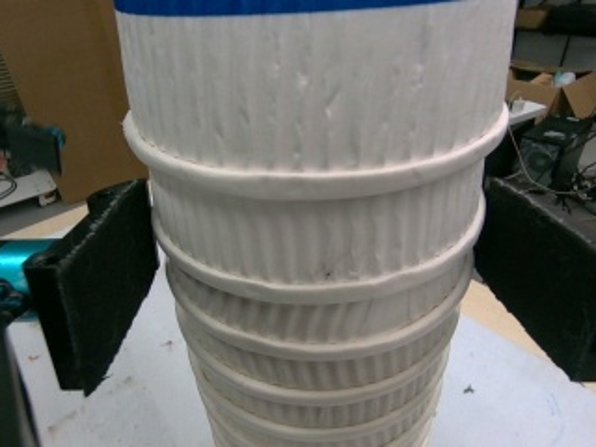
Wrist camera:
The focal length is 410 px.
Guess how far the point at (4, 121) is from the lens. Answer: 22.9 cm
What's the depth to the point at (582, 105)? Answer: 210.6 cm
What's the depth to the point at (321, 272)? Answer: 6.3 cm
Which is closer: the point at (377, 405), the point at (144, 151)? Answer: the point at (144, 151)
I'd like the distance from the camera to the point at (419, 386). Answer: 9.0 cm
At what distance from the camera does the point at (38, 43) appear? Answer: 153.6 cm
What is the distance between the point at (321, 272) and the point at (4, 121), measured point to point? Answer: 25.0 cm
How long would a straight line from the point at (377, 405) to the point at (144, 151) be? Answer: 6.7 cm
